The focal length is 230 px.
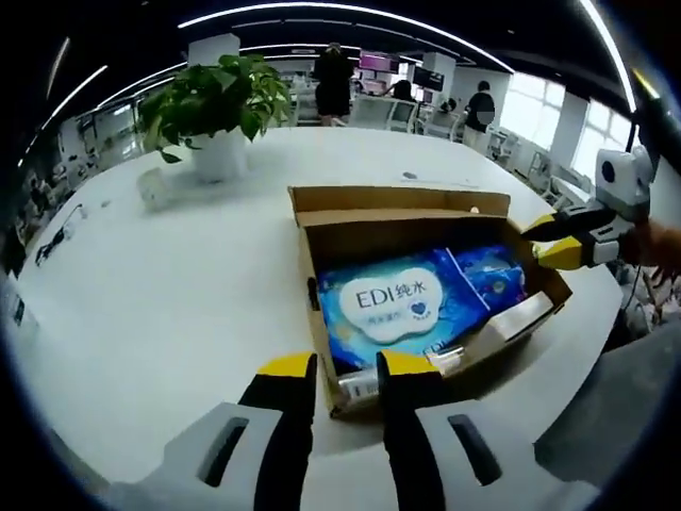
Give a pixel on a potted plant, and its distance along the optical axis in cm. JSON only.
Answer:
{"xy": [219, 105], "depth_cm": 30.1}

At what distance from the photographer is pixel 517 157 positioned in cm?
359.1

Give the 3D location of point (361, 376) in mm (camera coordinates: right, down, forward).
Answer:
(10, 94, 154)

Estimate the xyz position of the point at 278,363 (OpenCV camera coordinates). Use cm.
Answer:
(-3.2, 5.0, 9.1)

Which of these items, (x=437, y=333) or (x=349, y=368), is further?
(x=437, y=333)

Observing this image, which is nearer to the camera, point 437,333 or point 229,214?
point 437,333

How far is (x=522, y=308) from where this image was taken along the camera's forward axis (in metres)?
0.181

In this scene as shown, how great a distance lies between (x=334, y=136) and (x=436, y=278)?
2.477 ft

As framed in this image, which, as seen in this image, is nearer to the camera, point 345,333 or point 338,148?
point 345,333

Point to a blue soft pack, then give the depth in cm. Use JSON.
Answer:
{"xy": [399, 309], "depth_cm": 21.4}

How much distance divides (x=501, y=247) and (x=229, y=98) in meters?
0.529

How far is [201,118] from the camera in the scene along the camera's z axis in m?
0.300

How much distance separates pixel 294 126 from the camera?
2710mm

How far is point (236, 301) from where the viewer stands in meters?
0.236

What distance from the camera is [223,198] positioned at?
399 millimetres

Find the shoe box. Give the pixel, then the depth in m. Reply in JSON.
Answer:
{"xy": [372, 236], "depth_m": 0.229}

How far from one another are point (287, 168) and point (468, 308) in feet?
1.632

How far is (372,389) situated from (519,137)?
230.63 inches

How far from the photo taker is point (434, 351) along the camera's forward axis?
0.183 metres

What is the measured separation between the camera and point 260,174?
49.0cm
